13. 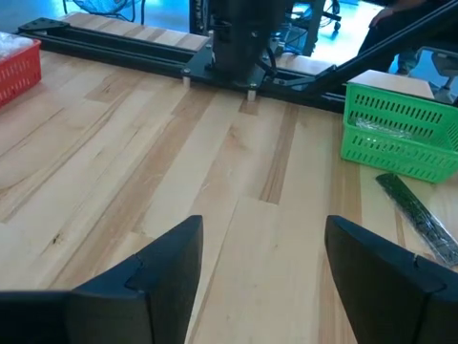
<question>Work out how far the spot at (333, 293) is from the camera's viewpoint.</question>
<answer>~0.266 m</answer>
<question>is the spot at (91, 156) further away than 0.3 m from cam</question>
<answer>yep</answer>
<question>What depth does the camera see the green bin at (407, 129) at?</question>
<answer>~0.434 m</answer>
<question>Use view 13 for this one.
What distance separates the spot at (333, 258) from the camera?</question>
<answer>~0.096 m</answer>
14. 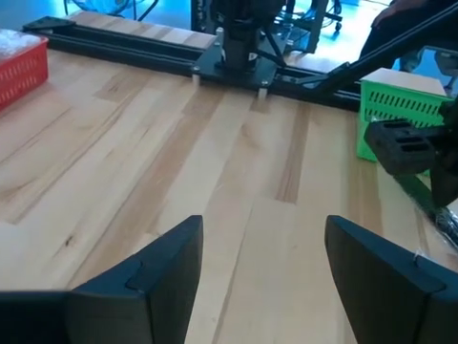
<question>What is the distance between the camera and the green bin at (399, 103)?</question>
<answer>~0.418 m</answer>
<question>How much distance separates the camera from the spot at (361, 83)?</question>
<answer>~0.410 m</answer>
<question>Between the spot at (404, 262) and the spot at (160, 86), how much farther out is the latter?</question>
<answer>~0.416 m</answer>
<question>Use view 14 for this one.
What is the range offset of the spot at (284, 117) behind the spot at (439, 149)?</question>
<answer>~0.188 m</answer>
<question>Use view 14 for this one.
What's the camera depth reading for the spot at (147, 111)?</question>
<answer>~0.433 m</answer>
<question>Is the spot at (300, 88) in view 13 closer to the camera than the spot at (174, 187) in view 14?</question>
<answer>nope</answer>
